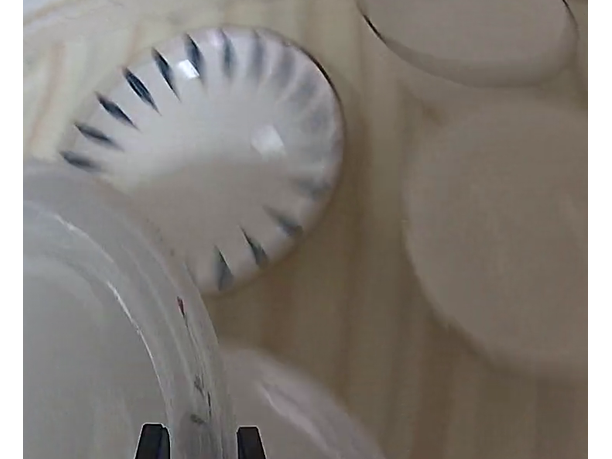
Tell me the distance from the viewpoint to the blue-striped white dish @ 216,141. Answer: 29.4 centimetres
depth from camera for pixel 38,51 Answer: 38.3 centimetres
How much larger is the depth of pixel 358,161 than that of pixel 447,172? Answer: 7.0 centimetres
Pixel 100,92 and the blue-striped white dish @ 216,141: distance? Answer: 9.6 centimetres
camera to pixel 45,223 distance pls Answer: 15.1 centimetres
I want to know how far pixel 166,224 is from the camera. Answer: 27.8 centimetres
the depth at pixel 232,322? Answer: 24.5 centimetres
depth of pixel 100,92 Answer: 30.6 centimetres
